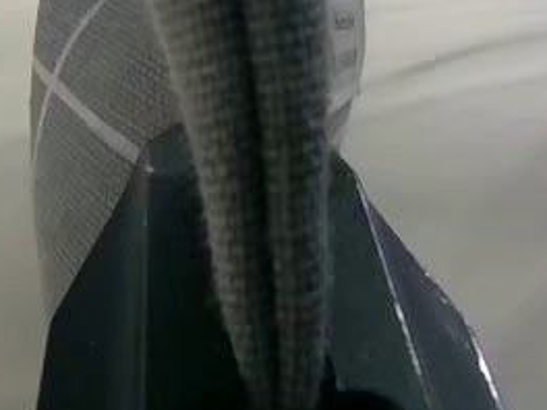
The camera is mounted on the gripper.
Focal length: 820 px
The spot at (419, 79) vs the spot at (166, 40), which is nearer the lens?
The spot at (166, 40)
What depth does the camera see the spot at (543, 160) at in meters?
Approximately 0.273 metres
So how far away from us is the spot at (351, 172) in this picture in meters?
Approximately 0.074 metres
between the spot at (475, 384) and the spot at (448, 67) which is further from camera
The spot at (448, 67)
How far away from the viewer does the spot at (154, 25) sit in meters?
Approximately 0.063 metres
